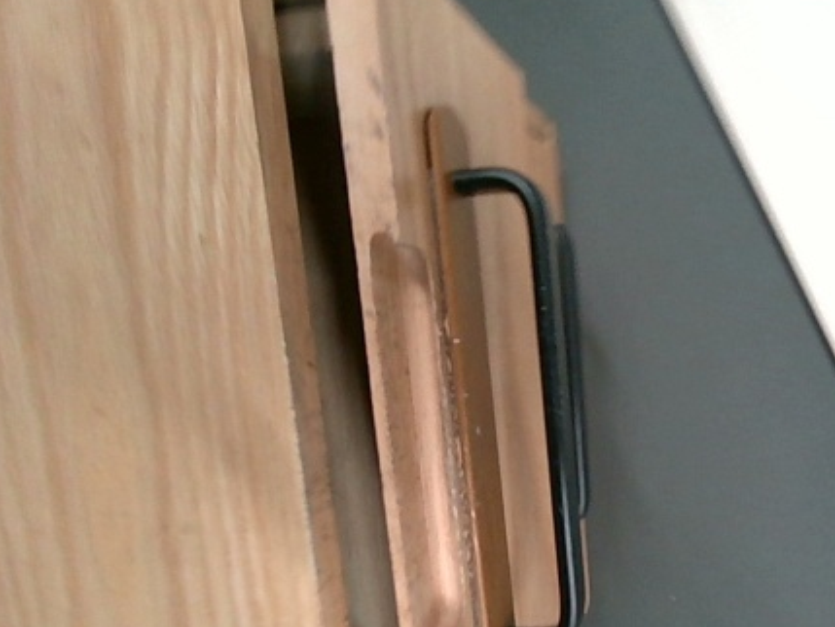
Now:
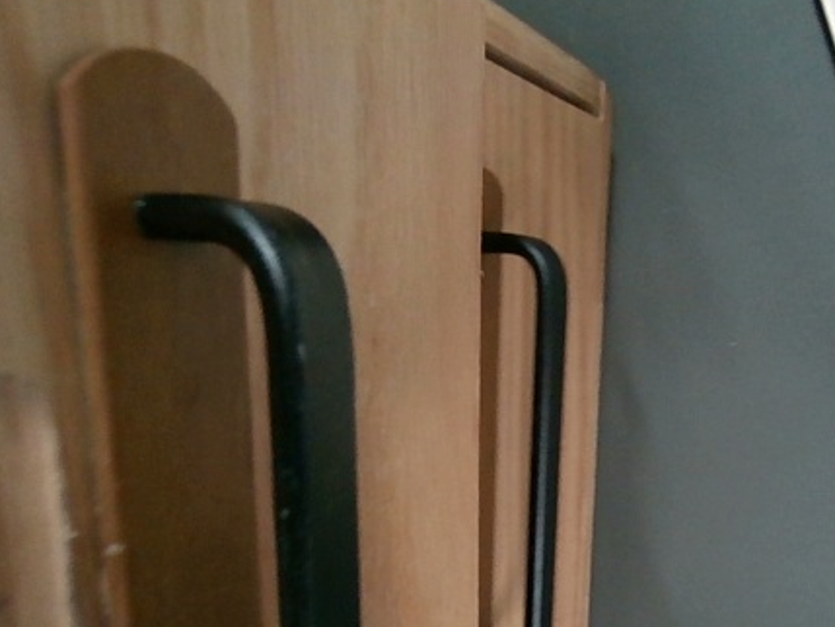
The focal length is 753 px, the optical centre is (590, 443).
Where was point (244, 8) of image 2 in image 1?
[445, 86]
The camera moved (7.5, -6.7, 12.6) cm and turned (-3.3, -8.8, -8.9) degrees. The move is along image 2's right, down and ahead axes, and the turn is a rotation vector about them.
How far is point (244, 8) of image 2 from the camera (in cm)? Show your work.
Same point in image 1: (445, 86)
Lens distortion: small
With the camera's turn undone = (445, 86) rotated by (3.3, 8.8, 8.9) degrees = (620, 27)
Disparity in x = 620 - 244 = 376 px
Pixels from centre = 620 - 590 = 30 px
Depth = (focal length * move right - pixels from centre * move ahead) / disparity = (753 * 7.5 - 30 * 12.6) / 376 = (5647.5 - 378) / 376 = 5269.5 / 376 = 14.0 cm
